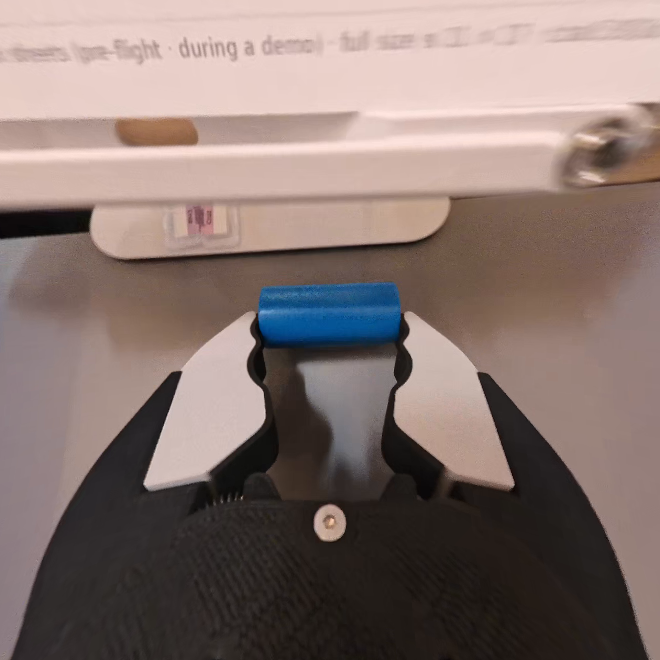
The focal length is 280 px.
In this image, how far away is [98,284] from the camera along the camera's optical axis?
0.558 feet

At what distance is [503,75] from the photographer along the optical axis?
52 millimetres

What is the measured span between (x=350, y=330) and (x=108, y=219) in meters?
0.176

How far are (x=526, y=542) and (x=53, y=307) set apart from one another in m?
0.240

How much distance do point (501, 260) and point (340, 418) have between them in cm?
13.1

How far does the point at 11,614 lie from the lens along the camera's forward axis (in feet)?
0.413

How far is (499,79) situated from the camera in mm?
52

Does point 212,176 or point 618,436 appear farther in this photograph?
point 618,436

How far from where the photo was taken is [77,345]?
16.0 centimetres

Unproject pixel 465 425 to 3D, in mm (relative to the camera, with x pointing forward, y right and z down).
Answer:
(72, 36, 25)

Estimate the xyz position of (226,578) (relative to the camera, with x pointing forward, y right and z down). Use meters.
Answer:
(0.043, -0.016, 0.039)

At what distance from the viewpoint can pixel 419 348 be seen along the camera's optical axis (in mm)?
101

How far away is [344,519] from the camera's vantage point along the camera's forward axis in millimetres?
51

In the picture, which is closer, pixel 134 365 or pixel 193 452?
pixel 193 452

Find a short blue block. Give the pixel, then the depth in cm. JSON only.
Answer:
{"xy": [328, 319], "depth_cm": 12.0}

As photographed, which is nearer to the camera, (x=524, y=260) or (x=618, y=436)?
(x=618, y=436)

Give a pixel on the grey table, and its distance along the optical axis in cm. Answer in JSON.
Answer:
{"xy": [535, 303], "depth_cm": 15.5}

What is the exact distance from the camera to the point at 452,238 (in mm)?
168

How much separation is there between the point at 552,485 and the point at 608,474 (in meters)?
0.115
